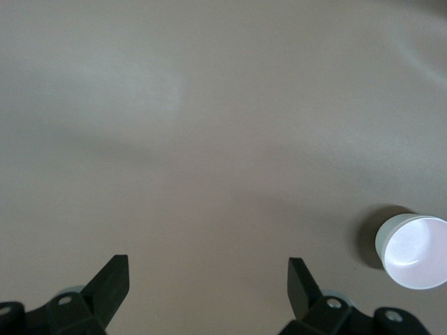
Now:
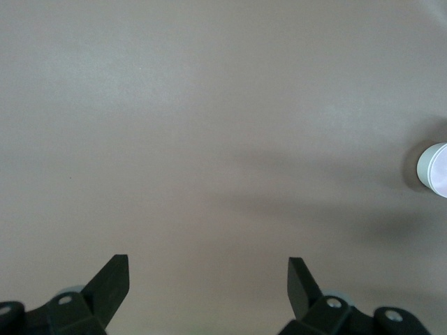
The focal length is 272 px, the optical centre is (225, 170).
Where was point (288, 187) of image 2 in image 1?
[209, 244]
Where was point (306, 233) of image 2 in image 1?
[229, 300]
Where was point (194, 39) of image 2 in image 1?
[106, 64]
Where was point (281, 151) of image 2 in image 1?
[202, 202]
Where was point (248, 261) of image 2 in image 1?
[158, 322]
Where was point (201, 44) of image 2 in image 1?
[113, 70]
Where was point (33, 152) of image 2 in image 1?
out of view
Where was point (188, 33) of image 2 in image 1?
[100, 57]
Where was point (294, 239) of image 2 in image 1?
[214, 304]
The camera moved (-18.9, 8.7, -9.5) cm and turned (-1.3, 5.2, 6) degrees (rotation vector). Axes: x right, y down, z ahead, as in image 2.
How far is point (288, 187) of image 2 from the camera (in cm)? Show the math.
Same point in image 1: (209, 244)
Lens distortion: small
With the camera's turn undone = (209, 244) rotated by (1.3, -5.2, -6) degrees = (192, 241)
Disparity in x = 192 − 288 = -96 px
Pixels from centre = 192 − 225 = -33 px
Depth = (focal length × move right − pixels from centre × move ahead) ÷ disparity = (272 × (-18.9) − (-33) × (-9.5)) ÷ (-96) = (-5140.8 − 313.5) ÷ (-96) = -5454.3 ÷ (-96) = 56.8 cm
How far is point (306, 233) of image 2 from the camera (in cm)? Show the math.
Same point in image 1: (229, 300)
Lens distortion: small
With the camera's turn undone = (229, 300) rotated by (1.3, -5.2, -6) degrees = (218, 293)
Disparity in x = 218 − 306 = -88 px
Pixels from centre = 218 − 225 = -7 px
Depth = (focal length × move right − pixels from centre × move ahead) ÷ disparity = (272 × (-18.9) − (-7) × (-9.5)) ÷ (-88) = (-5140.8 − 66.5) ÷ (-88) = -5207.3 ÷ (-88) = 59.2 cm
